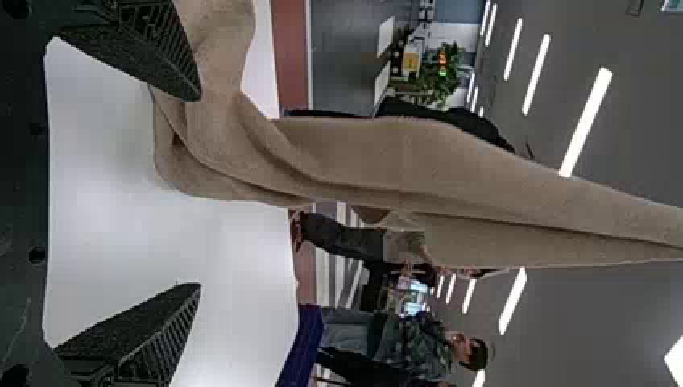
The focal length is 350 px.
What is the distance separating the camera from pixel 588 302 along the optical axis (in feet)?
11.252

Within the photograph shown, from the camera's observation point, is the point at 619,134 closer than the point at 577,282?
Yes

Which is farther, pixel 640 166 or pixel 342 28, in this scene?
pixel 342 28

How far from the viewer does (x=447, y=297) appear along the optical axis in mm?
8724

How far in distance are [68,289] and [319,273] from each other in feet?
14.907

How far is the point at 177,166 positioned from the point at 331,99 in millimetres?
3630

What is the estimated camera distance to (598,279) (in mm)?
3306

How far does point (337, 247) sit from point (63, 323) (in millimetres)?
2822

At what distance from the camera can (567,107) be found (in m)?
4.245

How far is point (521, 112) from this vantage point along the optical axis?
6178 mm

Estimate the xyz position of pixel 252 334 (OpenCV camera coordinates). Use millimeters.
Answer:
(-158, 251, 613)

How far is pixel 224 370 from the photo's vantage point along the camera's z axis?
536 mm

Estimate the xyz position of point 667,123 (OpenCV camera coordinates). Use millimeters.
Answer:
(2366, -498, 2509)

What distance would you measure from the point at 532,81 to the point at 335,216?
386.1 cm

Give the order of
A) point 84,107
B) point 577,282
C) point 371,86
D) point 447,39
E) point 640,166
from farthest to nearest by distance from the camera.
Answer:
1. point 447,39
2. point 371,86
3. point 577,282
4. point 640,166
5. point 84,107

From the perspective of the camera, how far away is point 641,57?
2916mm

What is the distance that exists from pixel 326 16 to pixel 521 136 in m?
4.261

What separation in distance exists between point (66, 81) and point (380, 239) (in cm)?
278.5

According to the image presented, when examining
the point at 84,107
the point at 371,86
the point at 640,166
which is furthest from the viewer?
the point at 371,86

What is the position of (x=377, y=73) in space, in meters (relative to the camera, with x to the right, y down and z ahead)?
(0.684, -2.253, 6.617)

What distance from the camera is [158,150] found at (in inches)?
12.84

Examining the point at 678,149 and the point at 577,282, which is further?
the point at 577,282

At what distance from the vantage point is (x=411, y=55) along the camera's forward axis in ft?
26.607
